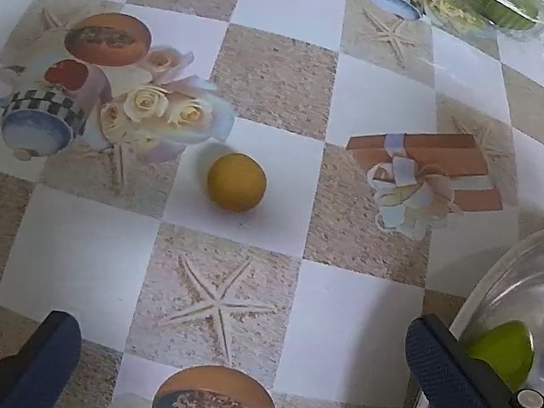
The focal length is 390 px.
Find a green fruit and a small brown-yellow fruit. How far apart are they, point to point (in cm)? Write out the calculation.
Green fruit: at (504, 347), depth: about 14.3 cm
Small brown-yellow fruit: at (238, 180), depth: about 16.5 cm
Offset across the image: about 14.6 cm
Depth offset = 16.5 - 14.3 = 2.2 cm
Straight-line distance = sqrt(offset across the image^2 + depth offset^2) = sqrt(14.6^2 + 2.2^2) = 14.8 cm
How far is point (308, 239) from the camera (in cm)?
18.0
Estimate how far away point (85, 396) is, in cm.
14.6
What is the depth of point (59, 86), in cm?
19.1
